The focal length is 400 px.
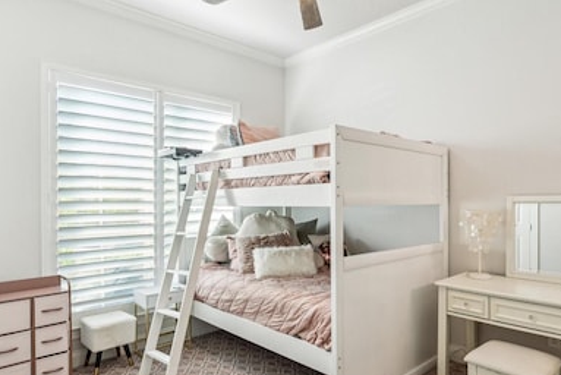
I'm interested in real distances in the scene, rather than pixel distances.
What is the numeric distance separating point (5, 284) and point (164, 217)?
129cm

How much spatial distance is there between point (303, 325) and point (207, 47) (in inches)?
115

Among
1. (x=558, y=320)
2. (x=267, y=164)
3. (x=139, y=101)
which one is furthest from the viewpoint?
(x=139, y=101)

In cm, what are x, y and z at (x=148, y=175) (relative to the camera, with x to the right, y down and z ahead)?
(-117, -11, 359)

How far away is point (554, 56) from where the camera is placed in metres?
2.68

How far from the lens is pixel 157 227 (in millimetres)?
3642

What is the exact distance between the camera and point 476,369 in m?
2.21

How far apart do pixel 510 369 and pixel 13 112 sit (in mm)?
3609

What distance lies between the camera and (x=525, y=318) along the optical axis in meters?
2.30

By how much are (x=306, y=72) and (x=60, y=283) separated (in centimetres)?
320

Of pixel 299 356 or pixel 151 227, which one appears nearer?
pixel 299 356

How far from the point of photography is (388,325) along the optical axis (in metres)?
2.60

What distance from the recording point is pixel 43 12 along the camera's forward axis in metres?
3.10

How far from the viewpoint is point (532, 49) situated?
2788mm

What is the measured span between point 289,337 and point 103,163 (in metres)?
2.06

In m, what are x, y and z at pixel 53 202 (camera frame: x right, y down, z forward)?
(-1.73, 0.12, 3.08)

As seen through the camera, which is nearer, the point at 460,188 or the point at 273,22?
the point at 460,188

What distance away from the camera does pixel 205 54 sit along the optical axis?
406 cm

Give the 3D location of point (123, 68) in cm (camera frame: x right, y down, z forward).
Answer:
(-135, -103, 349)

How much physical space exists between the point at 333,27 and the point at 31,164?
2858 millimetres

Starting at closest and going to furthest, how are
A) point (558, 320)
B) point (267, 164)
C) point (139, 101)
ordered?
point (558, 320)
point (267, 164)
point (139, 101)

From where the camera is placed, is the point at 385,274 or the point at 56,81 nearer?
the point at 385,274

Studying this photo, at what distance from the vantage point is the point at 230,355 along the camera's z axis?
3413 mm
